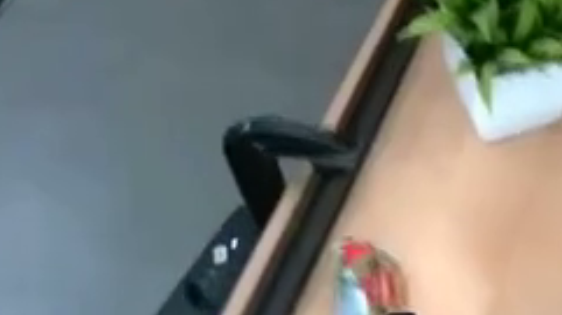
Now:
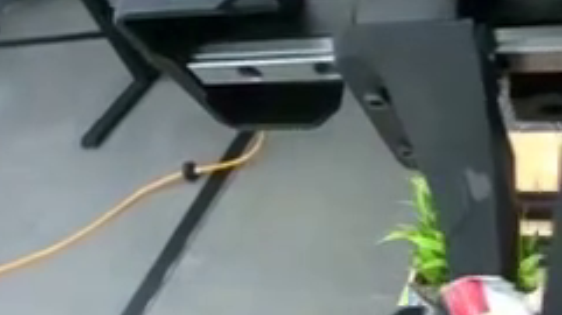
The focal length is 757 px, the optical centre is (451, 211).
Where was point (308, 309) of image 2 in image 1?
[177, 74]
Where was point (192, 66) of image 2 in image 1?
moved
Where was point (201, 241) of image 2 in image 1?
out of view
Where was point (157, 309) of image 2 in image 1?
out of view
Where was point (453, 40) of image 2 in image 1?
out of view
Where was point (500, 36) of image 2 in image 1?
out of view
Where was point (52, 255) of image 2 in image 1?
out of view
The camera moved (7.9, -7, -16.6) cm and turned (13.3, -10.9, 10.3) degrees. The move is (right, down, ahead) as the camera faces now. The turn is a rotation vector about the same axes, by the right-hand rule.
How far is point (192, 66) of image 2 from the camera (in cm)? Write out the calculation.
In image 1: it moved, so can't triangulate
Depth ≈ 18.3 cm
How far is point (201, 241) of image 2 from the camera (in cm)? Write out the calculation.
In image 1: out of view, so can't triangulate
Depth ≈ 225.6 cm
